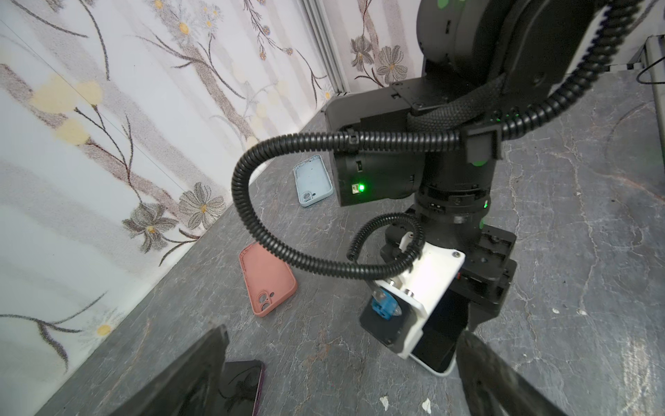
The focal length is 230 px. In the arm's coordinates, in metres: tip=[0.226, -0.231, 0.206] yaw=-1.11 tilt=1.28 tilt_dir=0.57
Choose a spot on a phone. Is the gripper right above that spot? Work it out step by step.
Phone: at (241, 379)
Going straight down, the gripper lands at: (410, 408)
Error right in the picture ≈ -0.205 m
Error up in the picture ≈ 0.036 m
Picture right, in the arm's axes = (cos(yaw), sin(yaw)) = (cos(-1.11), sin(-1.11)) = (0.445, -0.896)
Picture up, in the arm's axes = (-sin(yaw), cos(yaw)) = (0.896, 0.445)
Move = error right × picture right + error up × picture up = -0.205 × (0.445, -0.896) + 0.036 × (0.896, 0.445) = (-0.059, 0.200) m
Goal = tip + move = (0.226, -0.231) + (-0.059, 0.200) = (0.167, -0.031) m
Length of the move = √((-0.059)² + 0.200²) = 0.209 m
Lined up (within 0.02 m)? 0.209 ≥ 0.02, so no
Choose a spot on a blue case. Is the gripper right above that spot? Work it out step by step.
Blue case: at (315, 189)
Going straight down, the gripper lands at: (410, 408)
Error right in the picture ≈ -0.123 m
Error up in the picture ≈ 0.347 m
Picture right, in the arm's axes = (cos(yaw), sin(yaw)) = (cos(-1.11), sin(-1.11)) = (0.445, -0.896)
Picture up, in the arm's axes = (-sin(yaw), cos(yaw)) = (0.896, 0.445)
Move = error right × picture right + error up × picture up = -0.123 × (0.445, -0.896) + 0.347 × (0.896, 0.445) = (0.256, 0.265) m
Goal = tip + move = (0.226, -0.231) + (0.256, 0.265) = (0.482, 0.034) m
Length of the move = √(0.256² + 0.265²) = 0.368 m
Lined up (within 0.02 m)? 0.368 ≥ 0.02, so no
